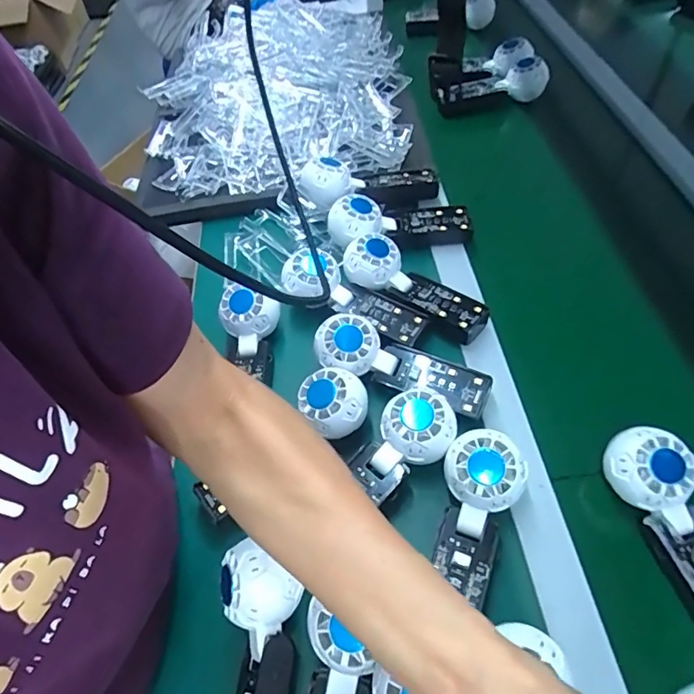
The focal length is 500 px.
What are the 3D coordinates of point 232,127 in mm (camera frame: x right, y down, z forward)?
(-167, -322, 726)

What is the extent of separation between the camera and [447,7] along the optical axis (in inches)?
16.62

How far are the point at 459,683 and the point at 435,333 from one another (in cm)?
34.5

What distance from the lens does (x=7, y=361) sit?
162 mm

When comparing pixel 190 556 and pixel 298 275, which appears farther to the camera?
pixel 298 275

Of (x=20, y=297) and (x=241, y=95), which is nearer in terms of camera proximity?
(x=20, y=297)

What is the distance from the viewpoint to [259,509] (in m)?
0.27

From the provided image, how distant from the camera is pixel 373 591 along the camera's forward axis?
0.24 metres

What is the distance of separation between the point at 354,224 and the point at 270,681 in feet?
1.44

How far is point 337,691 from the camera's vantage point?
1.082 feet

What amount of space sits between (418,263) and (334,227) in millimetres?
113

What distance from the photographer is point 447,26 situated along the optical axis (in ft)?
1.40

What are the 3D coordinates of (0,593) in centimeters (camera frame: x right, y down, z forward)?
(-11.3, 8.1, 16.2)

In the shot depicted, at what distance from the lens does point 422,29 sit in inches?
42.59

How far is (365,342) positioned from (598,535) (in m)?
0.28

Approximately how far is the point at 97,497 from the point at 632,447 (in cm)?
37.5

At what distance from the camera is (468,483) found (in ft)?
1.25

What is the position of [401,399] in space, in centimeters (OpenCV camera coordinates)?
(4.6, 4.4, 42.1)

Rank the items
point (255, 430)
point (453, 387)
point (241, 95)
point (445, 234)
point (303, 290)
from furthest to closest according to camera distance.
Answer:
1. point (241, 95)
2. point (445, 234)
3. point (303, 290)
4. point (453, 387)
5. point (255, 430)

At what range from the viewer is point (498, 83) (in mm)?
824

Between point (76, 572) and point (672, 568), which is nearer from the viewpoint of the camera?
point (76, 572)

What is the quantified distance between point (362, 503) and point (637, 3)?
123.5 centimetres

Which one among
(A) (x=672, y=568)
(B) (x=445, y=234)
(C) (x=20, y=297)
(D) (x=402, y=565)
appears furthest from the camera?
(B) (x=445, y=234)
